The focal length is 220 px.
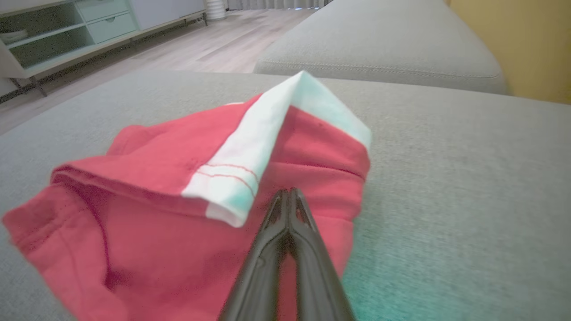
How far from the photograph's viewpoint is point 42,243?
3.47 inches

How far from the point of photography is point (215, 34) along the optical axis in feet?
7.339

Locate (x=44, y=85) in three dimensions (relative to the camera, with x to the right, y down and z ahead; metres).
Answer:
(-1.858, -0.717, 1.586)

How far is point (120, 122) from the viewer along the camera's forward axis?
25.8 cm

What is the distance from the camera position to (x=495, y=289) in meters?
0.102

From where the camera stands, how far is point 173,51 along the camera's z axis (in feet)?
6.290

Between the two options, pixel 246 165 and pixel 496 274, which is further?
pixel 496 274

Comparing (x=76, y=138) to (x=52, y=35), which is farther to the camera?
(x=52, y=35)

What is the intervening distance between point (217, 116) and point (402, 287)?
0.410 feet

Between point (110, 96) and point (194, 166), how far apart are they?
0.366 m

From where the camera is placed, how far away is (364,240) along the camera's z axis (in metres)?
0.126

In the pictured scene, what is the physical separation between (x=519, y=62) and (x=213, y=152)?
0.623 metres

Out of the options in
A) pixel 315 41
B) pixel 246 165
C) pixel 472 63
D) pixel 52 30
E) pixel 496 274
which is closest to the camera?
pixel 246 165

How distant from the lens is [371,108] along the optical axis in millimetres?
229

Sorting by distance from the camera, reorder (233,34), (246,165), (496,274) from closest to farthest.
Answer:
(246,165) < (496,274) < (233,34)

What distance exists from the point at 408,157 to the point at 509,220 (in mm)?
71

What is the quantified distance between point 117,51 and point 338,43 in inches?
99.79

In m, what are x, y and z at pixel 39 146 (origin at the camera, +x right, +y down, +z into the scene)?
(-0.293, -0.038, 0.246)

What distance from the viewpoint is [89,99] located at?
342 mm

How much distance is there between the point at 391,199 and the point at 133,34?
2.573 meters

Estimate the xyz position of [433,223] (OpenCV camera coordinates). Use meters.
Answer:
(0.087, 0.027, 0.128)

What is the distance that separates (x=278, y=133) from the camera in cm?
10.0

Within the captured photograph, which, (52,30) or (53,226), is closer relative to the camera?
(53,226)
